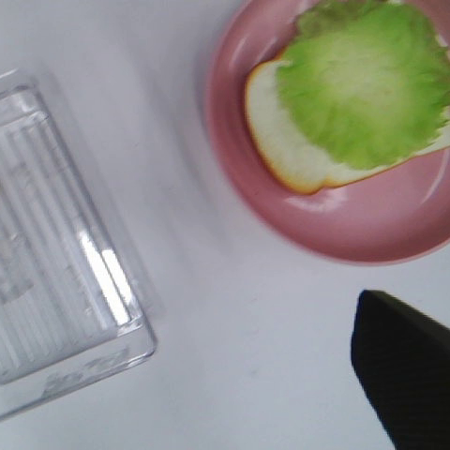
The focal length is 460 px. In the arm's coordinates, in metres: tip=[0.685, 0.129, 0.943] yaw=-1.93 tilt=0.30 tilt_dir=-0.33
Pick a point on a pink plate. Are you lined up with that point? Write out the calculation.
Pink plate: at (392, 216)
Spot straight below the gripper: (163, 230)
Gap right in the image ≈ 0.165 m
Gap up in the image ≈ 0.013 m
Image right, in the arm's axes = (cos(yaw), sin(yaw)) = (cos(-1.93), sin(-1.93)) = (-0.352, -0.936)
Image up, in the arm's axes = (-sin(yaw), cos(yaw)) = (0.936, -0.352)
Move = gap right × image right + gap up × image up = 0.165 × (-0.352, -0.936) + 0.013 × (0.936, -0.352) = (-0.046, -0.159) m
Target = tip + move = (0.685, 0.129) + (-0.046, -0.159) = (0.639, -0.030) m
Length of the move = √((-0.046)² + (-0.159)²) = 0.166 m
Lined up (within 0.02 m)? 0.166 ≥ 0.02, so no
